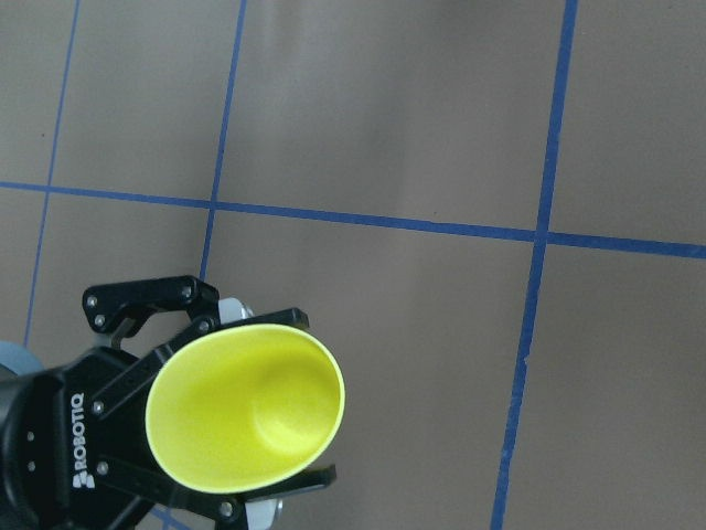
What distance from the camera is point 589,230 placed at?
410mm

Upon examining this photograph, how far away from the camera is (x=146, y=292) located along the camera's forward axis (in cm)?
24.2

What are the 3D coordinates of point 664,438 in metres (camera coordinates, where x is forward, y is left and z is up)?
(0.373, -0.229, -0.129)

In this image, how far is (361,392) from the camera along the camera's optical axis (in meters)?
0.512

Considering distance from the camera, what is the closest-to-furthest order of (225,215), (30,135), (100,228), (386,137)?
(386,137)
(225,215)
(100,228)
(30,135)

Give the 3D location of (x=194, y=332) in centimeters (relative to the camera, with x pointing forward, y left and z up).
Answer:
(23.0, 7.2, -3.2)

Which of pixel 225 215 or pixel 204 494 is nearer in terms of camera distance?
pixel 204 494

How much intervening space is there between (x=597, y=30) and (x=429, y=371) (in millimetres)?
325

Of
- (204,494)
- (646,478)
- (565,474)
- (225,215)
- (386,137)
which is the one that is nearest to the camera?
(204,494)

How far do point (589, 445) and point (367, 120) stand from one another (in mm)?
362

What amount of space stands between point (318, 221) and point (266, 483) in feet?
1.248

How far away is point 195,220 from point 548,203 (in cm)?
43.6

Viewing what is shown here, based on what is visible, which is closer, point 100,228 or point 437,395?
point 437,395

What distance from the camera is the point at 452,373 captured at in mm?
463

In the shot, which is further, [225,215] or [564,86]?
[225,215]

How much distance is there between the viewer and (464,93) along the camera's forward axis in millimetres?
475

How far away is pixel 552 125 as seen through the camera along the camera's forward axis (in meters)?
0.432

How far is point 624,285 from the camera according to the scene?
1.293 feet

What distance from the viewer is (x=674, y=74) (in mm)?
386

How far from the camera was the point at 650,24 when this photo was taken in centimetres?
39.7

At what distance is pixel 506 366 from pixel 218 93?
48.4cm

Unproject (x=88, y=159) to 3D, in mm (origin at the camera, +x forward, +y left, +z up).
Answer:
(806, 419, 164)

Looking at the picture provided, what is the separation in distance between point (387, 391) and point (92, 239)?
1.796 feet
